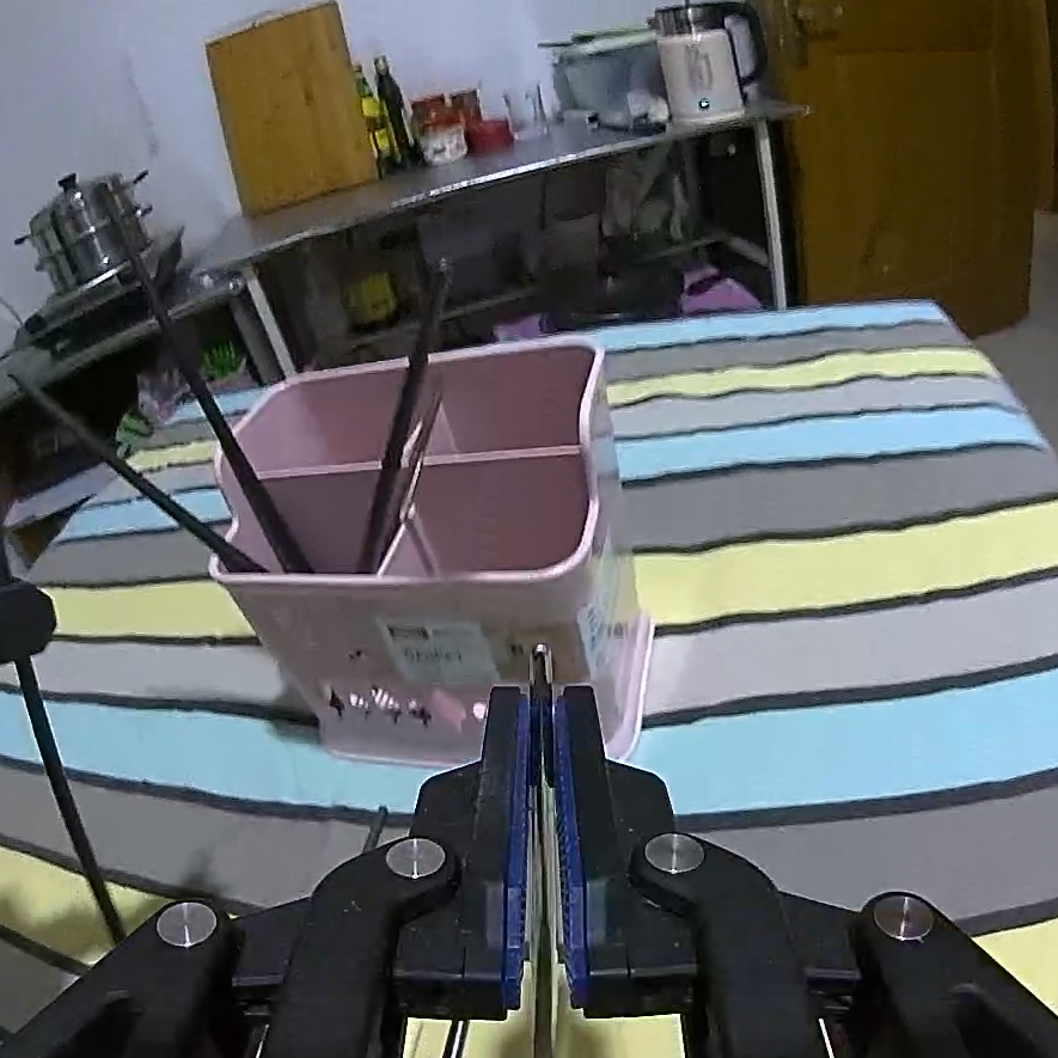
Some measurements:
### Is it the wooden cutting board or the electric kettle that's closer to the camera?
The electric kettle

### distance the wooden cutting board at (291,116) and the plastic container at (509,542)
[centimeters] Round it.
149 cm

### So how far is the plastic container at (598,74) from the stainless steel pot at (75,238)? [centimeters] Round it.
110 cm

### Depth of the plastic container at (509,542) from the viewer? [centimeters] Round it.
27 cm

